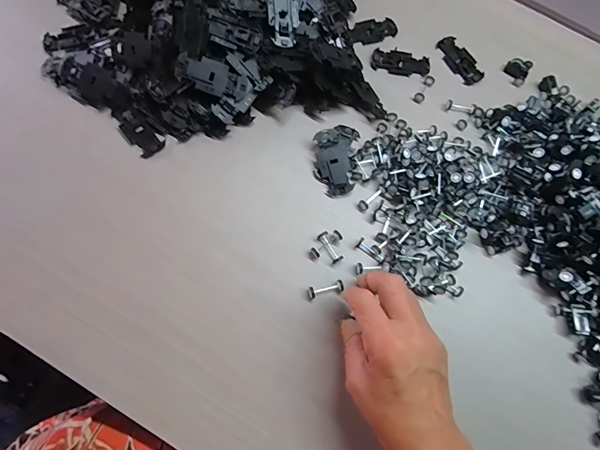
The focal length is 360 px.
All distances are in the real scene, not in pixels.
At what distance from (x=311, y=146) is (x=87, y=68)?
8.95 inches

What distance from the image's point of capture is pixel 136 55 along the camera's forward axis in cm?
33.8

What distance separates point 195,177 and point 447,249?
251 mm

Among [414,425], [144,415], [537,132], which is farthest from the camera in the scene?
[537,132]

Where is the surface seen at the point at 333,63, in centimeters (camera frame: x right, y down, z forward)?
(3.2, -15.5, 34.7)

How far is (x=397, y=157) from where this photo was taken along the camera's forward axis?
1.185ft

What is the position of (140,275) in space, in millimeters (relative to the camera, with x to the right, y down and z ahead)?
(-148, 47, 329)

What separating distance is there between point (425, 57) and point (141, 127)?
0.315 metres

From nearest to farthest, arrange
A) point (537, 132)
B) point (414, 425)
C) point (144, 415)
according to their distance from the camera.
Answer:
point (414, 425) < point (144, 415) < point (537, 132)

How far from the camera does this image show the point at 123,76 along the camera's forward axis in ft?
1.144

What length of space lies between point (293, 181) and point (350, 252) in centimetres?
8.9

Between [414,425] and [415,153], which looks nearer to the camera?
[414,425]

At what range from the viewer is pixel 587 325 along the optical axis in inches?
13.00

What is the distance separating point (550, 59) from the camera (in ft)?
1.389

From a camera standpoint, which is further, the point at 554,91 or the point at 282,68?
the point at 554,91

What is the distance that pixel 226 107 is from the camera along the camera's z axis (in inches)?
13.47

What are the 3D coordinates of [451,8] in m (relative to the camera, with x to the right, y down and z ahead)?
(0.180, -0.258, 0.436)

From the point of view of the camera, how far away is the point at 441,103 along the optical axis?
0.398m

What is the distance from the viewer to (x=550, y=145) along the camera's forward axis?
0.381 meters

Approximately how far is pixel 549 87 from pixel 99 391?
54.5 centimetres

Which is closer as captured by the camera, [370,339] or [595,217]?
[370,339]

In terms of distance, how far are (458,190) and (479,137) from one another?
0.081 metres

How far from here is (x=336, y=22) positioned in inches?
14.79
